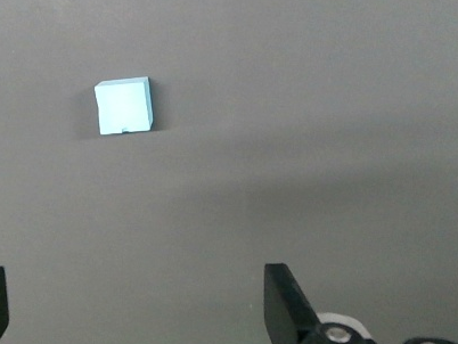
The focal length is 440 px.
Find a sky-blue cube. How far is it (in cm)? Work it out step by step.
Position in the image: (124, 99)
Opposite edges: (98, 108), (151, 103)
Size in pixels = sqrt((151 - 98)^2 + (108 - 103)^2) = 53 px
Real size ≈ 6.5 cm
Distance from the camera = focal length * real size / size in pixels = 440 * 6.5 / 53 = 54.0 cm
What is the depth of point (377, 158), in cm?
59.2
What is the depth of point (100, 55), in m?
0.577
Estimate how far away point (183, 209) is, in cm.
61.4
